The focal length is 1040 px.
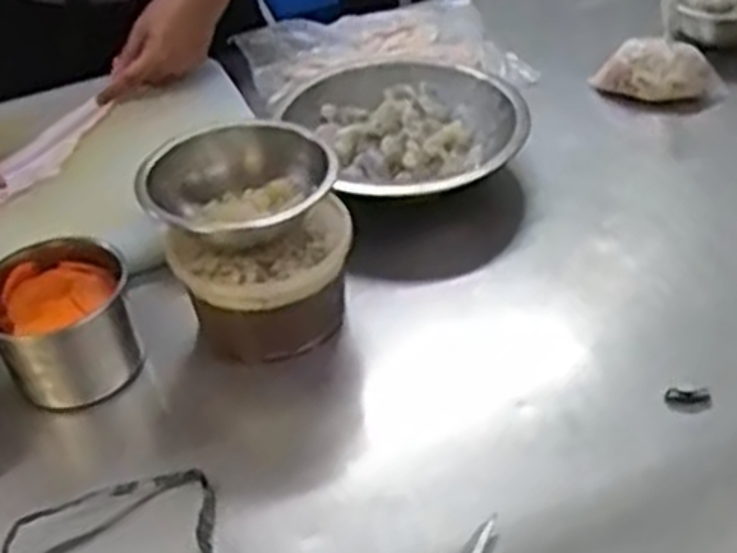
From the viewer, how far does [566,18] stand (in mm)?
1320

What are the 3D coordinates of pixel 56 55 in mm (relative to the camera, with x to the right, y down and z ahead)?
(-375, -266, 1275)

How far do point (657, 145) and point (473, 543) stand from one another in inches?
23.06

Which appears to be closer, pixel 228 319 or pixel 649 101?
pixel 228 319

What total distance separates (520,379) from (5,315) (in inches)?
16.20

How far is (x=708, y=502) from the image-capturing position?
71.5 centimetres

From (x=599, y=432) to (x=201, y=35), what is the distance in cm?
67.3

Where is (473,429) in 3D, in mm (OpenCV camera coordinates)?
(80, 116, 783)

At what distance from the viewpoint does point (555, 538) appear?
0.696m

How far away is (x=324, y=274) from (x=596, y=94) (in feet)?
1.681

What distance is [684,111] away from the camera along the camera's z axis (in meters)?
1.165

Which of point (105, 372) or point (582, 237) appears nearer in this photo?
point (105, 372)

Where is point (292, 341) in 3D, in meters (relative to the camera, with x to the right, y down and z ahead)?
(-0.063, 0.054, 0.867)

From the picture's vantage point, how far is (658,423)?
30.80 inches

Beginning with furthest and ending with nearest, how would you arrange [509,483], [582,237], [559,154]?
[559,154]
[582,237]
[509,483]

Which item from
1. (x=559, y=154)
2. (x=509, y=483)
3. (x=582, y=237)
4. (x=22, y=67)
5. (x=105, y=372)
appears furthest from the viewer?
(x=22, y=67)

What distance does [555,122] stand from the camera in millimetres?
1145

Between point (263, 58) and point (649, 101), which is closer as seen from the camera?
point (649, 101)

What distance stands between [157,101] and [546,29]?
0.489 m

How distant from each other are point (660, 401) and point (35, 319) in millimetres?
493

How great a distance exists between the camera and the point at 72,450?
0.821 metres

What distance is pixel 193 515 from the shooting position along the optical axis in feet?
2.419

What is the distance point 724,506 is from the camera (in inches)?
27.91
